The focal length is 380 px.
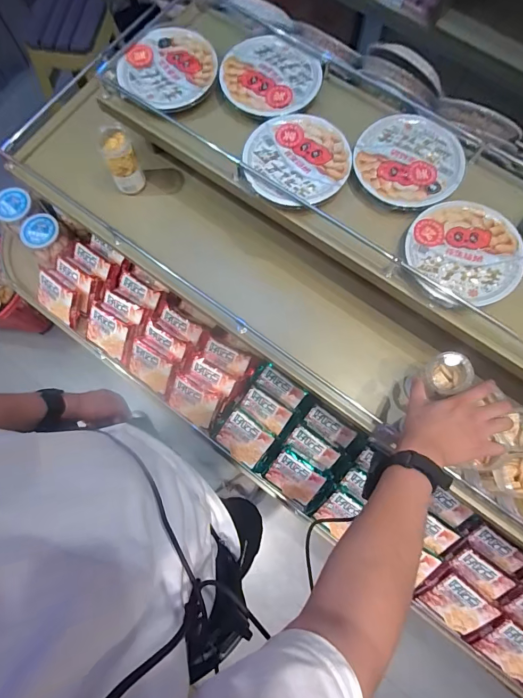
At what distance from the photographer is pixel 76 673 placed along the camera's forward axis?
189 mm

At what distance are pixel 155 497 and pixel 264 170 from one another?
1.825ft

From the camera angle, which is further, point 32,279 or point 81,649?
point 32,279

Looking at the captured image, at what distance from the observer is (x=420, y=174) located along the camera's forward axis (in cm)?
67.5

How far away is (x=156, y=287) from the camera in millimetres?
1018

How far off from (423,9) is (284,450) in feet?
5.885

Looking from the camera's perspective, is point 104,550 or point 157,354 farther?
point 157,354

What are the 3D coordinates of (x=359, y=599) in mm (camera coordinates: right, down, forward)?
(87, 223, 320)

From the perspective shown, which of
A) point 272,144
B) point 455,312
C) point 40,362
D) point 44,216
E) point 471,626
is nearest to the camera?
point 455,312

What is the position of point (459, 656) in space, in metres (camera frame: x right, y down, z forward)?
(0.943, 1.472, 1.708)

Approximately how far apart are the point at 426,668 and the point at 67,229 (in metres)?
2.411

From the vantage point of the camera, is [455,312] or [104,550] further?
[455,312]

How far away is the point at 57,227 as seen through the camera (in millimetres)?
1028

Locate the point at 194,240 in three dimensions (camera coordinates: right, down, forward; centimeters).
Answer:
(-15.5, -24.2, 89.1)

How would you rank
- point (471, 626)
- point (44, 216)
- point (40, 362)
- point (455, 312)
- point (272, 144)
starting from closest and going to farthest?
point (455, 312)
point (272, 144)
point (471, 626)
point (44, 216)
point (40, 362)

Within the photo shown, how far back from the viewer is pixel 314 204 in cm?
65.9

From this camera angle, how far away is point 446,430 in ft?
1.700

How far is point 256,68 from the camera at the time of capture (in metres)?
0.745

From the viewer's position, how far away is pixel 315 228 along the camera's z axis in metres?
0.678

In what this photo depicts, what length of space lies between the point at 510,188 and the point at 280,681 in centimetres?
81.0

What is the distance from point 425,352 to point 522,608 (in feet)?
2.003

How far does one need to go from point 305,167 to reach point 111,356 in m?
0.676

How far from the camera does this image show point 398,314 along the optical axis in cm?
77.5
